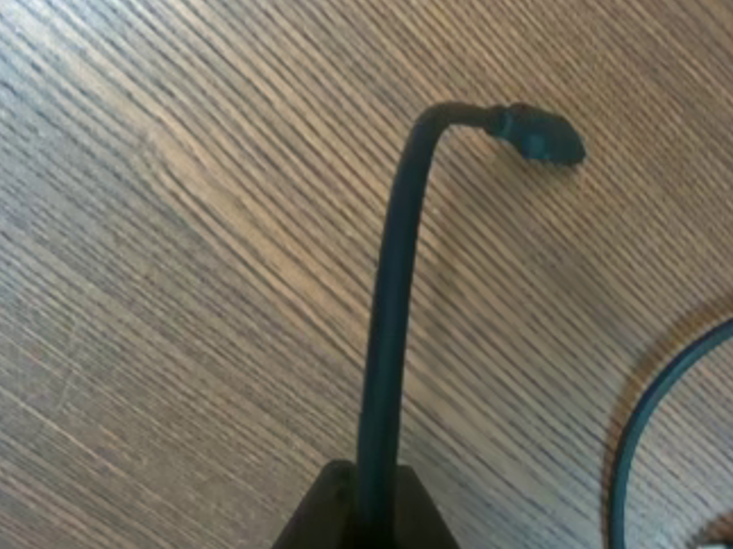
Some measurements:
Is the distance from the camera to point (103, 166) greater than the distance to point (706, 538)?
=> No.
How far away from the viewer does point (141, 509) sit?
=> Point (141, 509) sits about 0.178 m away.
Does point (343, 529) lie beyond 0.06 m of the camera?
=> Yes.
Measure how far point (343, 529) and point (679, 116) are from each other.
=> roughly 0.143 m
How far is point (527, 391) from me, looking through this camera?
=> Looks like 0.186 m.
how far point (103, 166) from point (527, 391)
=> It's about 0.115 m.
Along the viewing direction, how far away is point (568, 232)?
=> Maybe 0.180 m.
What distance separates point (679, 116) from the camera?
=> Point (679, 116) sits about 0.179 m away.
